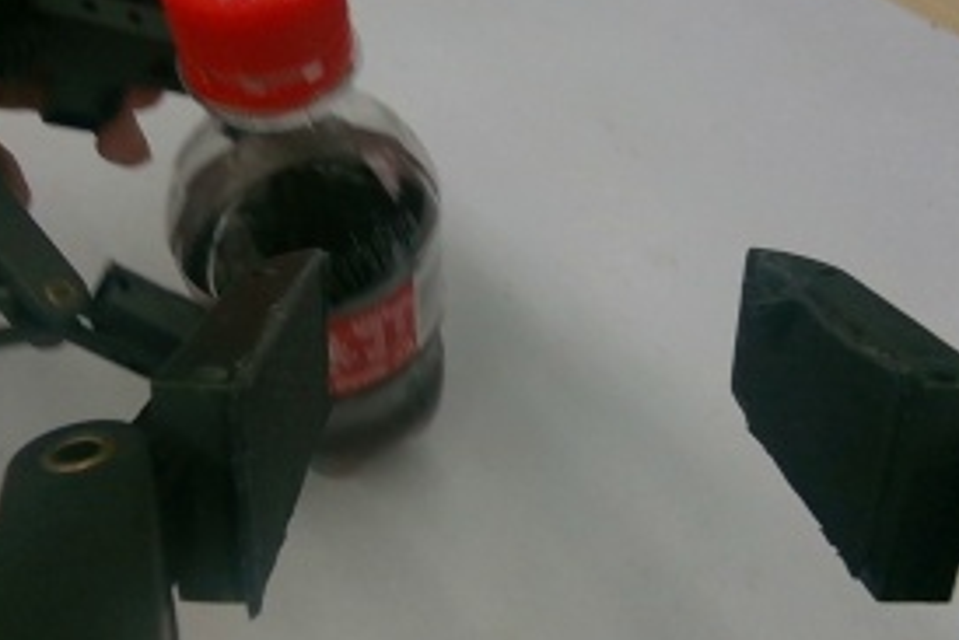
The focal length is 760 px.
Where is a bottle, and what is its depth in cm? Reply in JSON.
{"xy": [302, 176], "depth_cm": 14.6}
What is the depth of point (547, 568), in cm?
23.8
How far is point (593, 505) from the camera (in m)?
0.250
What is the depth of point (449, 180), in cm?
33.3
